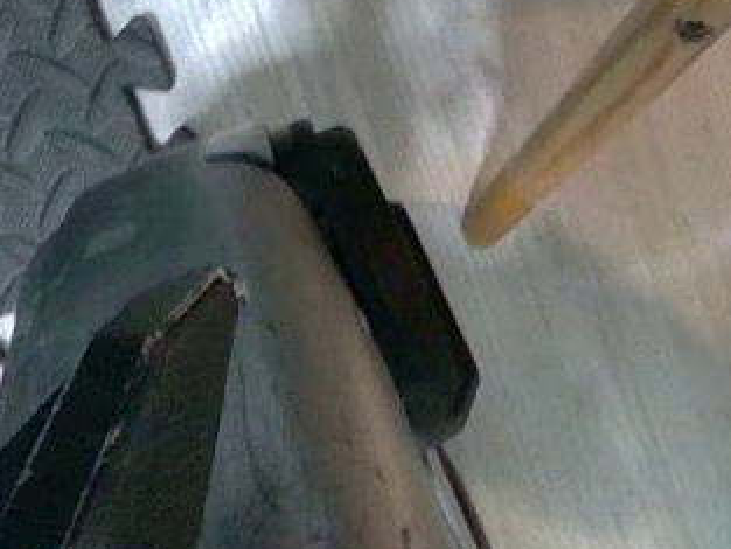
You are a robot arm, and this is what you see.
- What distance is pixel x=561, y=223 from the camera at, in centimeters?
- 53.1cm.
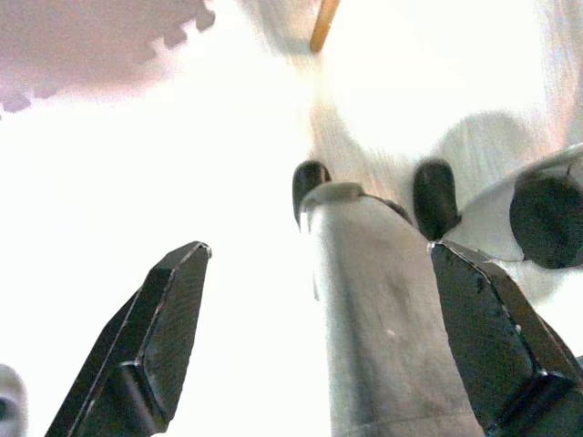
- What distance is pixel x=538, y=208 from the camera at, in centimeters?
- 28.6cm.
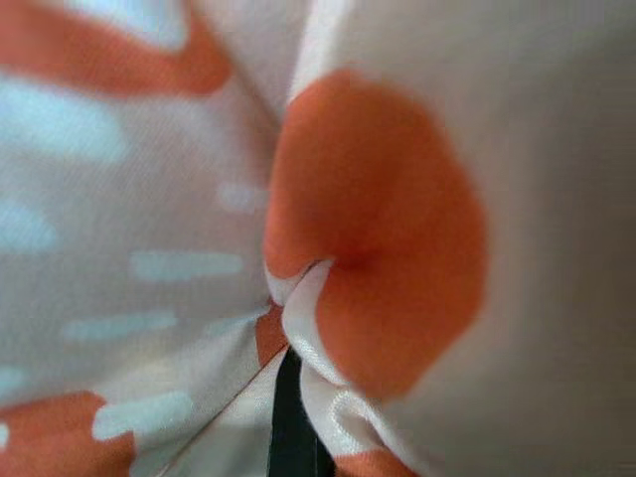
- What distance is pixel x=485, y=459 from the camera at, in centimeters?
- 6.8cm.
